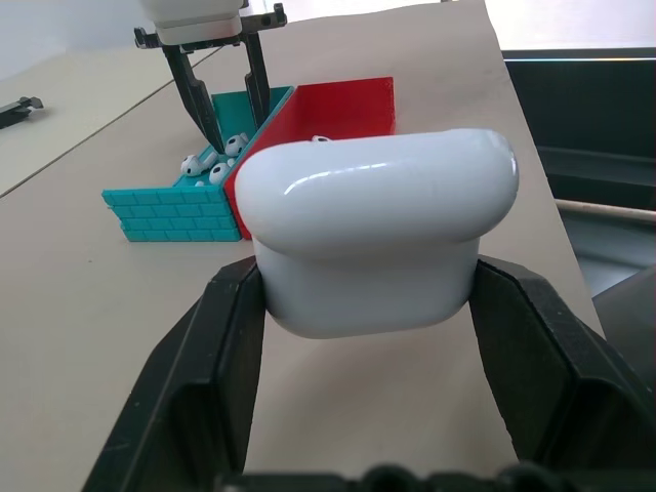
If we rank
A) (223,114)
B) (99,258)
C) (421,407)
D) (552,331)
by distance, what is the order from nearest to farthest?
(552,331) < (421,407) < (99,258) < (223,114)

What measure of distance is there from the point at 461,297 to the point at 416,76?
33.4 centimetres

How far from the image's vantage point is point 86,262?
21.7cm

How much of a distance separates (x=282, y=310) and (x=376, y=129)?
222 mm

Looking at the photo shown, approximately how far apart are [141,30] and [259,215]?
0.24 metres

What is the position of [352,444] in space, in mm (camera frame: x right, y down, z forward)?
(7, 53, 110)

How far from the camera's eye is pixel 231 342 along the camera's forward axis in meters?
0.07

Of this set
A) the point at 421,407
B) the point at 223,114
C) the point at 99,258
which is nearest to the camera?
the point at 421,407

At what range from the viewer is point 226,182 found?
0.20 metres

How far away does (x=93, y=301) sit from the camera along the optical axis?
0.19m

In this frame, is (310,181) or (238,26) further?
(238,26)

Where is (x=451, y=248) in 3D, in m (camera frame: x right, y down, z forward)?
(0.026, -0.001, 0.083)

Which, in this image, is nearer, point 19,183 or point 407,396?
point 407,396

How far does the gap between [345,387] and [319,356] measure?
1.6 centimetres

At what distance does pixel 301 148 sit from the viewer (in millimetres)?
75

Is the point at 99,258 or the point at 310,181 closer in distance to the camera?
the point at 310,181

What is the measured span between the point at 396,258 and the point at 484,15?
22.51 inches

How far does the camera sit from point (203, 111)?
0.26m

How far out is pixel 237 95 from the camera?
0.31 meters

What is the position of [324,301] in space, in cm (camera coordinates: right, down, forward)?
(0.0, 1.1, 8.9)

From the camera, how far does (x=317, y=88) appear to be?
29.6 centimetres

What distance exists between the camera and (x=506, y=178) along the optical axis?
0.232 ft

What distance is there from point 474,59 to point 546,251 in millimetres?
291
